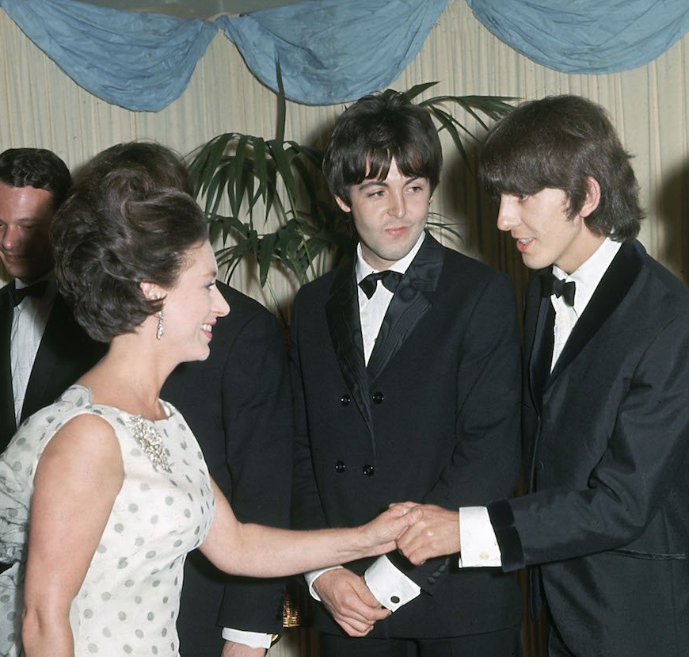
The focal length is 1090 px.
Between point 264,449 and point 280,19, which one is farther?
point 280,19

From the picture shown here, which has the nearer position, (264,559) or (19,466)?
(19,466)

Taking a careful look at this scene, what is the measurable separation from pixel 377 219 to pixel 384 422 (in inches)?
18.1

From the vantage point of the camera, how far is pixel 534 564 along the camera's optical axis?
2220mm

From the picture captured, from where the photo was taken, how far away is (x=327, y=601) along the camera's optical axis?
2380 millimetres

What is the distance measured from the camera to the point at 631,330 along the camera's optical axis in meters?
2.15

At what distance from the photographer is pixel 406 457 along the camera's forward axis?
2403mm

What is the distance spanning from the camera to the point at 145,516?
70.6 inches

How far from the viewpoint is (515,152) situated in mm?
2301

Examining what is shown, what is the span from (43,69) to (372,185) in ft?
5.66

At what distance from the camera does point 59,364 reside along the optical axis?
259cm

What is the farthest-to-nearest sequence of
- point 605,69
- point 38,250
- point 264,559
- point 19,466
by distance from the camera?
1. point 605,69
2. point 38,250
3. point 264,559
4. point 19,466

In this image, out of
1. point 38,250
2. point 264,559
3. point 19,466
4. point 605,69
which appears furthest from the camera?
point 605,69

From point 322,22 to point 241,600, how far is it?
2.35m

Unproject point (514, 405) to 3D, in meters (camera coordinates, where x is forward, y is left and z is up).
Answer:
(2.39, -0.37, -0.17)

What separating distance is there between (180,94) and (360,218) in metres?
1.81

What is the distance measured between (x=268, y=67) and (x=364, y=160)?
1.70 meters

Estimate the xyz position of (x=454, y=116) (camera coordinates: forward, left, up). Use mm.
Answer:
(3789, -382, 731)

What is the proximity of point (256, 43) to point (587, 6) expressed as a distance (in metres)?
1.24

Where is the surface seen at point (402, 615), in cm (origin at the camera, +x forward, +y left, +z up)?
(235, -13, -62)

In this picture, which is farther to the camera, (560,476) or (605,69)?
(605,69)

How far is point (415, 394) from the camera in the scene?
241 cm

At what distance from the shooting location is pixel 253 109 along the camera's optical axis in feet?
13.7
